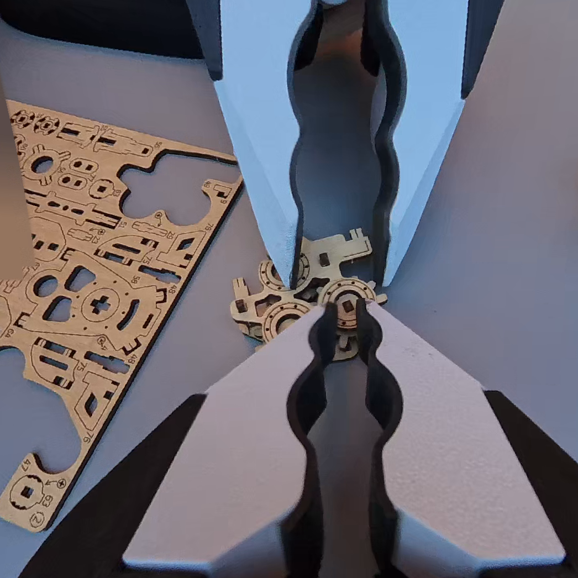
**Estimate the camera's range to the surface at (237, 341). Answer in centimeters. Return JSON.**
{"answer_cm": 17}

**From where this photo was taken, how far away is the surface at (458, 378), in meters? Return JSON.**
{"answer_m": 0.09}

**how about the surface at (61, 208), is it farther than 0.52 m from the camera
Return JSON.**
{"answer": false}

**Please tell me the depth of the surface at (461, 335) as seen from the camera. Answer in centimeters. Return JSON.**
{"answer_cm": 16}

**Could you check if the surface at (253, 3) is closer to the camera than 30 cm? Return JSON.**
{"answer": true}

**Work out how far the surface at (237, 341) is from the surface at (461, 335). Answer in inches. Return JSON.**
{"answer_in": 3}

